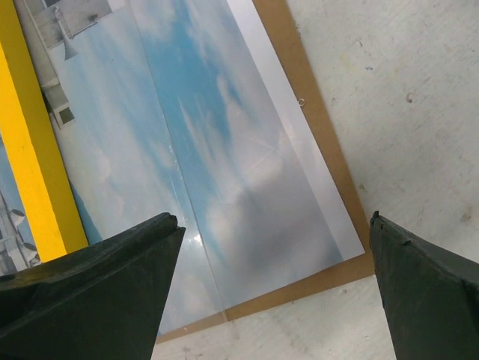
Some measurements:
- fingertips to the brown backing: 9 cm
